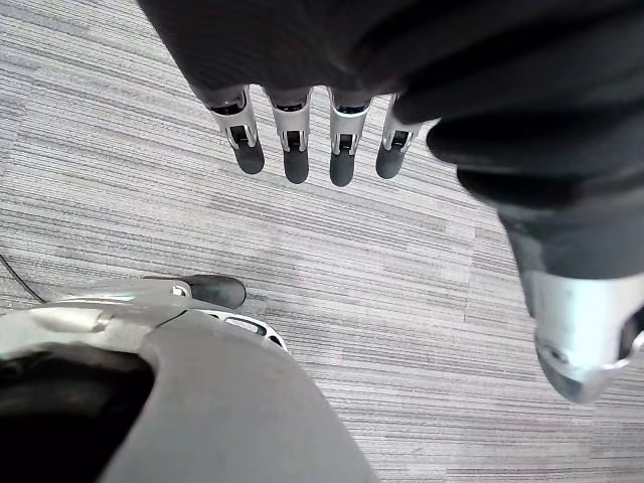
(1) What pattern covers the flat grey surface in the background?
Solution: Thin streaky lines
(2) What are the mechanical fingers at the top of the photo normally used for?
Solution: They are used for gripping and handling objects.
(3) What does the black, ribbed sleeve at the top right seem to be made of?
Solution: Rubber
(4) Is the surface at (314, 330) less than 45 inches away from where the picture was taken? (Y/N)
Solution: Y
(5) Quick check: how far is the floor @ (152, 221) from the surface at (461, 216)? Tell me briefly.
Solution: It comes to 25.1 inches.
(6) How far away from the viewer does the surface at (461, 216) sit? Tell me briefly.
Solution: Its depth is about 28.1 inches.
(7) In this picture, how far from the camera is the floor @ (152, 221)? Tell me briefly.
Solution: I'd estimate 21.0 inches.
